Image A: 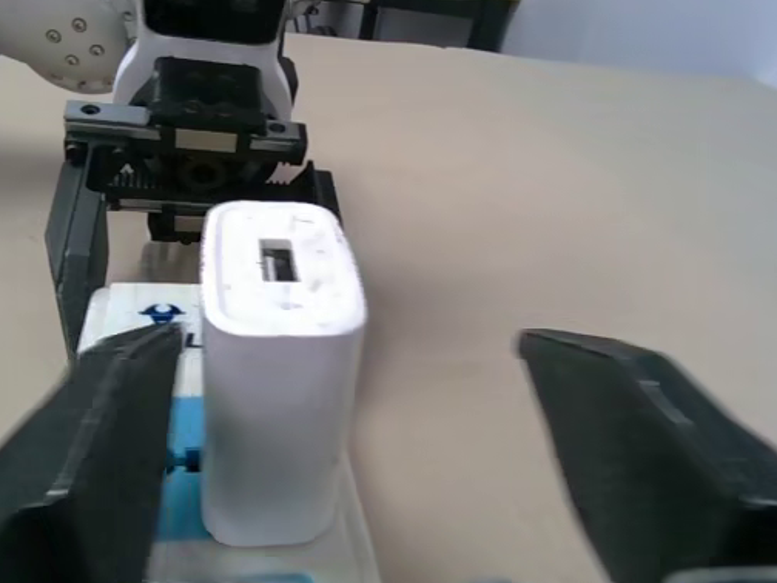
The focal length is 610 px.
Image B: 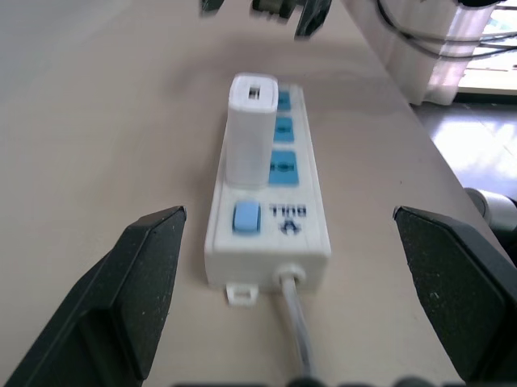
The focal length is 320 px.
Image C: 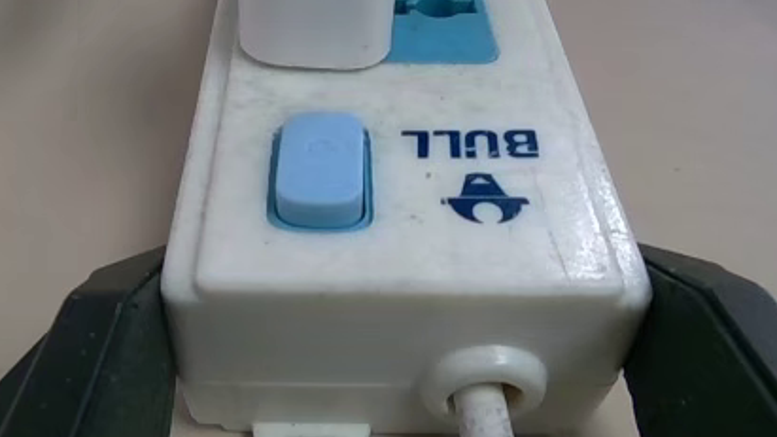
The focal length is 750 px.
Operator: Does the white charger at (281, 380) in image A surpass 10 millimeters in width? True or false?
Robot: true
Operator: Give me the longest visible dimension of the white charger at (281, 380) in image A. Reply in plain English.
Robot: Somewhere around 66 millimeters.
